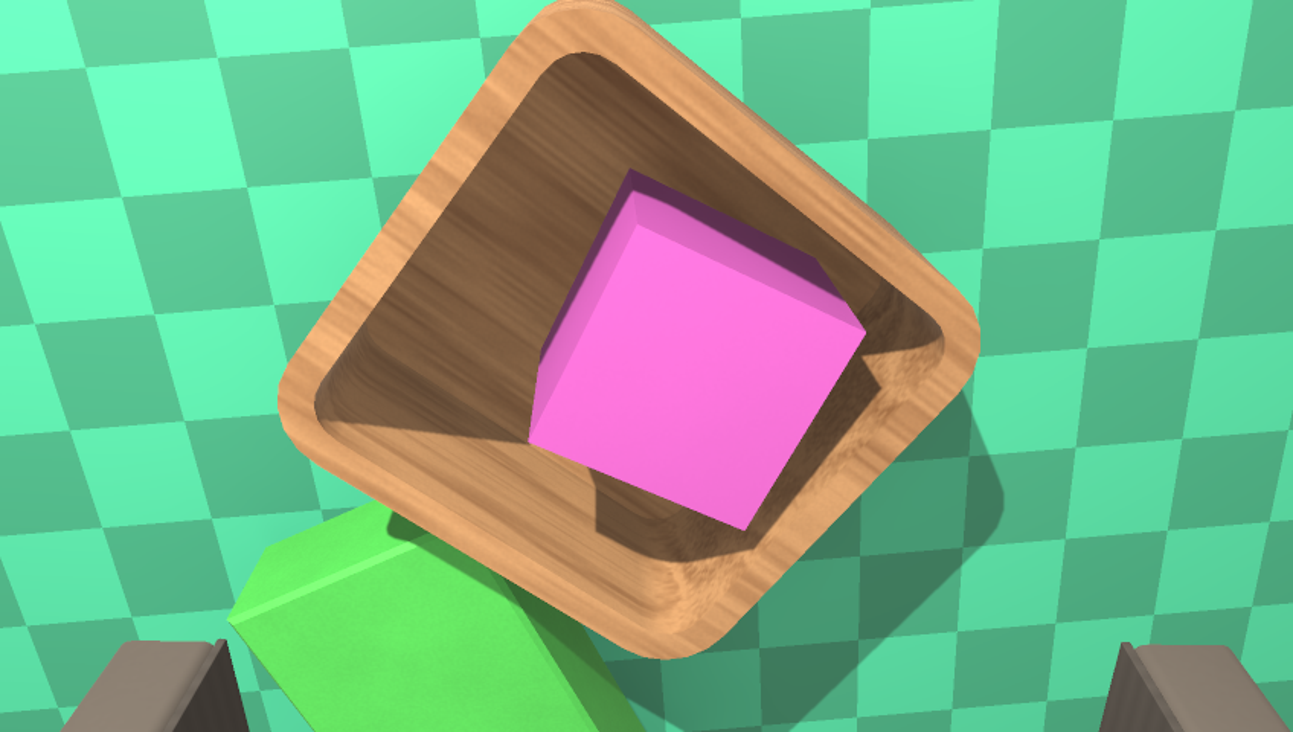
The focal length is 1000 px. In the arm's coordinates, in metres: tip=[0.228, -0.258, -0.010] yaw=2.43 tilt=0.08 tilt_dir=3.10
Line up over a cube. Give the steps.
Cube: at (689, 353)
Going straight down, the gripper lands at: (636, 366)
Offset right in the picture ≈ 0.009 m
Offset up in the picture ≈ 0.003 m
Picture right, in the arm's axes = (cos(yaw), sin(yaw)) = (cos(2.43), sin(2.43)) = (-0.757, 0.653)
Picture up, in the arm's axes = (-sin(yaw), cos(yaw)) = (-0.653, -0.757)
Move = offset right * picture right + offset up * picture up = 0.009 * (-0.757, 0.653) + 0.003 * (-0.653, -0.757) = (-0.009, 0.004) m
Target = tip + move = (0.228, -0.258) + (-0.009, 0.004) = (0.219, -0.254) m
Distance to move = sqrt((-0.009)^2 + 0.004^2) = 0.010 m
Already lined up (within 0.02 m)? 0.010 < 0.02, so yes
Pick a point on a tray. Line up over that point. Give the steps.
Tray: at (506, 285)
Going straight down, the gripper lands at: (636, 366)
Offset right in the picture ≈ -0.026 m
Offset up in the picture ≈ 0.001 m
Picture right, in the arm's axes = (cos(yaw), sin(yaw)) = (cos(2.43), sin(2.43)) = (-0.757, 0.653)
Picture up, in the arm's axes = (-sin(yaw), cos(yaw)) = (-0.653, -0.757)
Move = offset right * picture right + offset up * picture up = -0.026 * (-0.757, 0.653) + 0.001 * (-0.653, -0.757) = (0.019, -0.018) m
Target = tip + move = (0.228, -0.258) + (0.019, -0.018) = (0.247, -0.276) m
Distance to move = sqrt(0.019^2 + (-0.018)^2) = 0.026 m
Already lined up (within 0.02 m)? 0.026 >= 0.02, so no
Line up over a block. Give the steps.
Block: at (417, 636)
Going straight down, the gripper lands at: (636, 366)
Offset right in the picture ≈ -0.048 m
Offset up in the picture ≈ -0.069 m
Picture right, in the arm's axes = (cos(yaw), sin(yaw)) = (cos(2.43), sin(2.43)) = (-0.757, 0.653)
Picture up, in the arm's axes = (-sin(yaw), cos(yaw)) = (-0.653, -0.757)
Move = offset right * picture right + offset up * picture up = -0.048 * (-0.757, 0.653) + (-0.069) * (-0.653, -0.757) = (0.081, 0.021) m
Target = tip + move = (0.228, -0.258) + (0.081, 0.021) = (0.309, -0.237) m
Distance to move = sqrt(0.081^2 + 0.021^2) = 0.084 m
Already lined up (within 0.02 m)? 0.084 >= 0.02, so no
